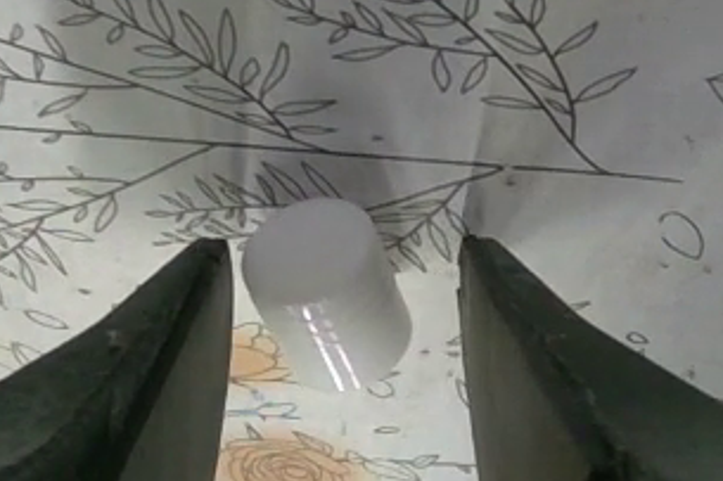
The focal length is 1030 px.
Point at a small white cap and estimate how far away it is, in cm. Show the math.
Position in the image: (314, 261)
Opposite edges: (264, 321), (393, 268)
Size in the image = sqrt((393 - 264)**2 + (321 - 268)**2) = 139 px
True size ~ 2.0 cm
Distance from the camera = focal length * true size / size in the image = 1030 * 2.0 / 139 = 14.8 cm
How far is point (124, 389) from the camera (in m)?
0.090
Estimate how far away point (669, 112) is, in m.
0.132
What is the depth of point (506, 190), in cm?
14.5
